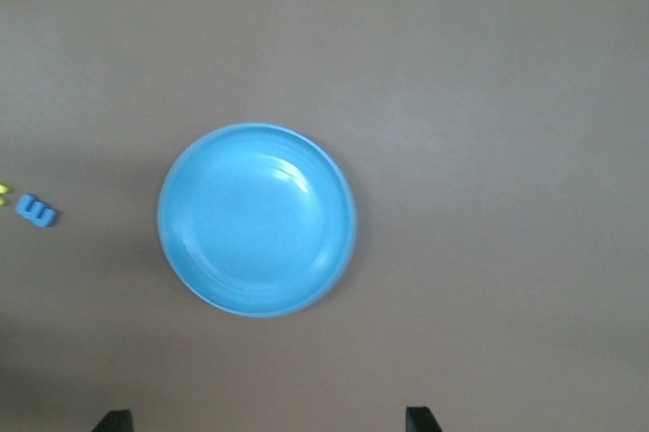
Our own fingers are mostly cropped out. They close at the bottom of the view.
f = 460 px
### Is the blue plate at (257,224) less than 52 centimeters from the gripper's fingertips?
Yes.

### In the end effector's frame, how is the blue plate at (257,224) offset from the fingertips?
3.2 centimeters to the left, 4.6 centimeters up, 33.1 centimeters forward.

